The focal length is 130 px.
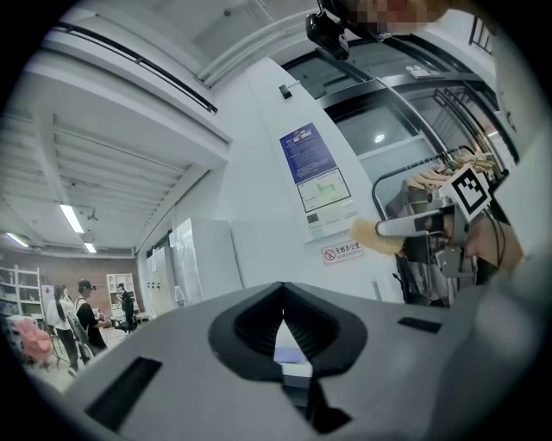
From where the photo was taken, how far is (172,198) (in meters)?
1.697

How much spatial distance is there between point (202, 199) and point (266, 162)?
0.910 metres

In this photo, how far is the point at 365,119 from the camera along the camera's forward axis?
1.032m

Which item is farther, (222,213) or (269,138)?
(222,213)

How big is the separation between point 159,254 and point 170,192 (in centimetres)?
124.7

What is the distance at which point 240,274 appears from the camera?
1016mm

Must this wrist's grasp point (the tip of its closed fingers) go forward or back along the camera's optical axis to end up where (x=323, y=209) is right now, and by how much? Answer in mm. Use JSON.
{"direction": "forward", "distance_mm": 657}

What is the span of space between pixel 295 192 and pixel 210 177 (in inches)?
43.57

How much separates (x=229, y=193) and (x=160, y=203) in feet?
5.772

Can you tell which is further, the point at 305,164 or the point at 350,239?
the point at 305,164

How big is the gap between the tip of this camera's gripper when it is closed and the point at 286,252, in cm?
78.5

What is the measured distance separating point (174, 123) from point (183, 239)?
3.084 ft

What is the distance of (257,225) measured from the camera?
100.3 centimetres

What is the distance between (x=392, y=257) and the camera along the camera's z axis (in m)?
0.586

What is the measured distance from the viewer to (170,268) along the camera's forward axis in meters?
0.860

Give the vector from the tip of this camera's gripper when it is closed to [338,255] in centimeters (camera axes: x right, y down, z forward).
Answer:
(35.9, 16.2, 62.3)

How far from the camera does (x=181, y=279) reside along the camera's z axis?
31.61 inches

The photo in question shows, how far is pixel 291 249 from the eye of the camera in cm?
86.4

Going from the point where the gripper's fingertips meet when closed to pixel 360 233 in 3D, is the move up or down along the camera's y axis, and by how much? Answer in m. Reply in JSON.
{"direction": "up", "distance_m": 0.029}

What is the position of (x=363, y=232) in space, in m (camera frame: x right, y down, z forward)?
(0.150, 0.021, 0.204)

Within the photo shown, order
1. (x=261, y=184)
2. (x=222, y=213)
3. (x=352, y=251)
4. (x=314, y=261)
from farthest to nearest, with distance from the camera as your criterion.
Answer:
1. (x=222, y=213)
2. (x=261, y=184)
3. (x=314, y=261)
4. (x=352, y=251)

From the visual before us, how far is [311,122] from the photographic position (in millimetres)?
866

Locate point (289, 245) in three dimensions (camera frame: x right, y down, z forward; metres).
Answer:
(0.078, 0.171, 0.872)

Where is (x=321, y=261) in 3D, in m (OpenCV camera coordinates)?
(0.272, 0.260, 0.772)

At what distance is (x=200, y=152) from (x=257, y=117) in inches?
27.61

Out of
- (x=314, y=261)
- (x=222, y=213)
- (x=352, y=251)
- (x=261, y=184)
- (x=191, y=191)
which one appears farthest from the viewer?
(x=191, y=191)

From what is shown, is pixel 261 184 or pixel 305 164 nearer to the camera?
pixel 305 164
